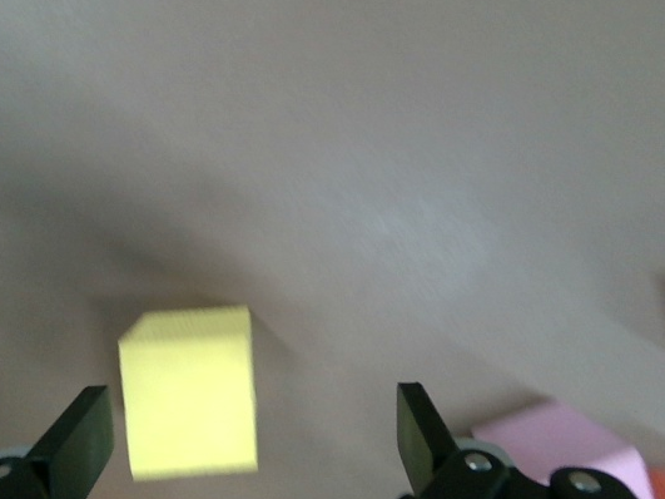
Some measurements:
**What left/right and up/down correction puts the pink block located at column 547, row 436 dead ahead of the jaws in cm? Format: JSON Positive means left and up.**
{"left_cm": -15.5, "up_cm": -7.4}

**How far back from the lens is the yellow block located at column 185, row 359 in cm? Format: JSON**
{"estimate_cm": 22.5}

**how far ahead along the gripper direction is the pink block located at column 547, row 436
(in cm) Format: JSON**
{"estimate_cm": 9.1}

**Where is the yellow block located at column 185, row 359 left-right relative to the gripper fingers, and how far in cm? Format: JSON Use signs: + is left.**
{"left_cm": 3.6}

